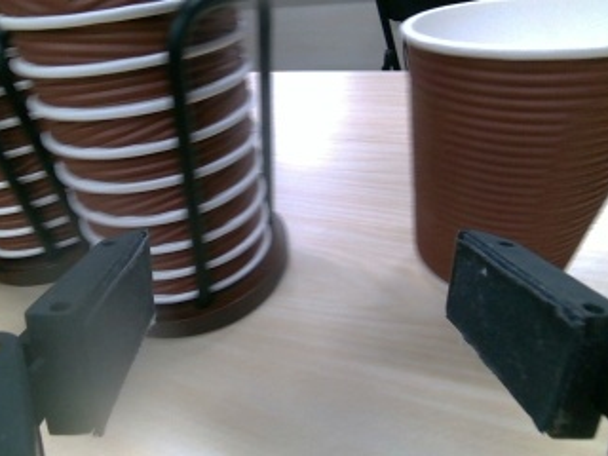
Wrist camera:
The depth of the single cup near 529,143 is 14.0 cm.
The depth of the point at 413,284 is 20.2 cm.
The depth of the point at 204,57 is 13.8 cm.
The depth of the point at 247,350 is 17.4 cm.
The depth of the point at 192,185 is 14.7 cm.
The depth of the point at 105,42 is 11.9 cm.
